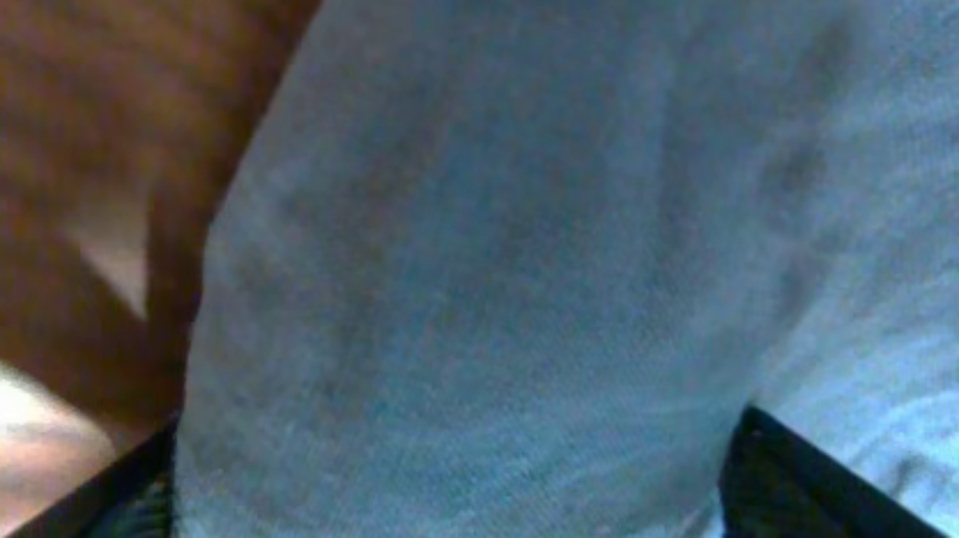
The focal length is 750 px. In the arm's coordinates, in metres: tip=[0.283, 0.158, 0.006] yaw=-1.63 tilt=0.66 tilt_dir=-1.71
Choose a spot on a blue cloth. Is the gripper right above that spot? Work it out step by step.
Blue cloth: pixel (716, 148)
Going straight down, the gripper lands at: (445, 449)
Error right in the image ≈ 0.042 m
Error up in the image ≈ 0.033 m
Image right, in the arm's axes = (cos(yaw), sin(yaw)) = (cos(-1.63), sin(-1.63)) = (-0.059, -0.998)
Image up, in the arm's axes = (-sin(yaw), cos(yaw)) = (0.998, -0.059)
Move = error right * image right + error up * image up = 0.042 * (-0.059, -0.998) + 0.033 * (0.998, -0.059) = (0.030, -0.044) m
New position = tip + move = (0.283, 0.158) + (0.030, -0.044) = (0.313, 0.114) m
Length of the move = sqrt(0.030^2 + (-0.044)^2) = 0.053 m
Lined up (within 0.02 m)? 0.053 >= 0.02, so no
